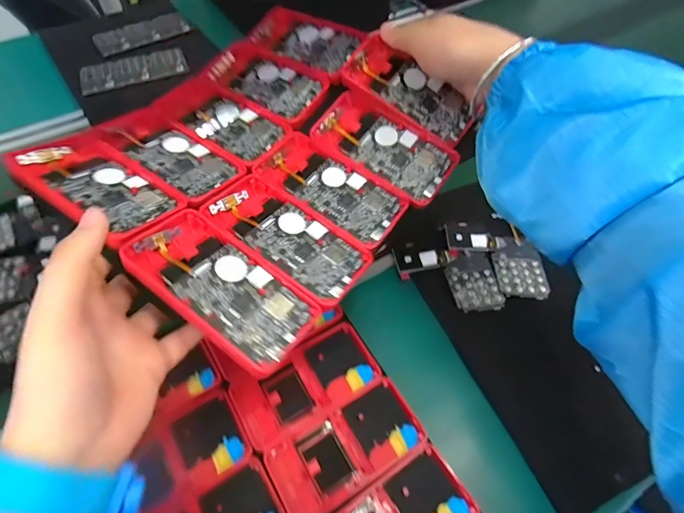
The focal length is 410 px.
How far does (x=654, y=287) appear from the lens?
23.1cm

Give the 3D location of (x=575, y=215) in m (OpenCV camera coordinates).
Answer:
(0.147, -0.025, 0.256)

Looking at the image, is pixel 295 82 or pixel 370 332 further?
pixel 370 332

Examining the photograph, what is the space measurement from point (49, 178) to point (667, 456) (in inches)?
17.42

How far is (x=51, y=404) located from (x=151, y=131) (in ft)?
0.804

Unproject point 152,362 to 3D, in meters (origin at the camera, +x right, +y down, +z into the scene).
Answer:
(-0.116, 0.065, 0.249)

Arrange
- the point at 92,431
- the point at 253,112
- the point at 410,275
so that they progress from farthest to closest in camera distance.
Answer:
1. the point at 410,275
2. the point at 253,112
3. the point at 92,431

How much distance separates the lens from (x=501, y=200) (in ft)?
0.962

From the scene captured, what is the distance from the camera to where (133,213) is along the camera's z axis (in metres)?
0.282

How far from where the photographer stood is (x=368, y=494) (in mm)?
312

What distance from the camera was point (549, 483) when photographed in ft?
1.154

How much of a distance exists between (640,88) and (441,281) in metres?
0.255

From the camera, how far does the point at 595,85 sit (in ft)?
0.773

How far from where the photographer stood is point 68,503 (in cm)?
17.9

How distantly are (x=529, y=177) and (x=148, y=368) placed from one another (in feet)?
0.891

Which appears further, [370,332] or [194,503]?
[370,332]

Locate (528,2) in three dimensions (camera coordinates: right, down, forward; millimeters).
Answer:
(484, -657, 1054)

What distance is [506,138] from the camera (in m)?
0.273

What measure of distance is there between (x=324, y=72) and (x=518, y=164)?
0.211 m

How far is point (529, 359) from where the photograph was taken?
0.408 meters

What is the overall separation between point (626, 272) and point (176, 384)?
0.354 metres

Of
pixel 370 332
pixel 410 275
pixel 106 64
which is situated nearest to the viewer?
pixel 410 275
